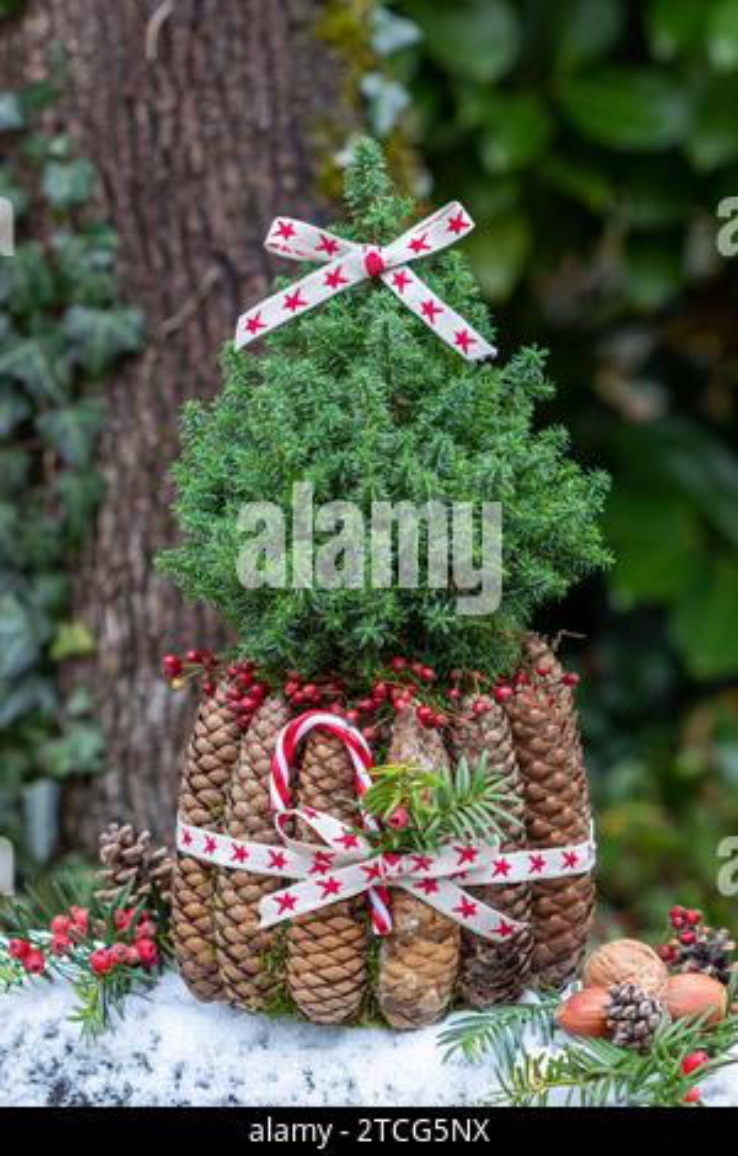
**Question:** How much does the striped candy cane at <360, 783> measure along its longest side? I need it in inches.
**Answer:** around 3.5 inches

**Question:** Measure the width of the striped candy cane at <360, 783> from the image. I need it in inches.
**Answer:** around 1.7 inches

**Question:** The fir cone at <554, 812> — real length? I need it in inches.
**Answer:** around 5.5 inches

